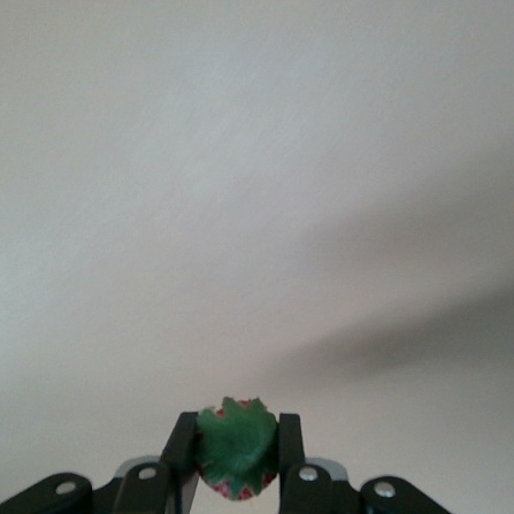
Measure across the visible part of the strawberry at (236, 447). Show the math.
Actual size ≈ 3.2 cm
Edge pixels: (236, 400), (236, 500)
Size in pixels = 500 - 400 = 100 px
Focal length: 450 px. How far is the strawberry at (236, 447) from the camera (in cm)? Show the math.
Depth = focal length × actual size / size in pixels = 450 × 3.2 / 100 = 14.4 cm
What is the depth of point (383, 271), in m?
0.245
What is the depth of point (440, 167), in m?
0.227
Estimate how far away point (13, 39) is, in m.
0.258
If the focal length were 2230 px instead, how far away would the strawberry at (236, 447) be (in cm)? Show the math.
Depth = focal length × actual size / size in pixels = 2230 × 3.2 / 100 = 71.4 cm
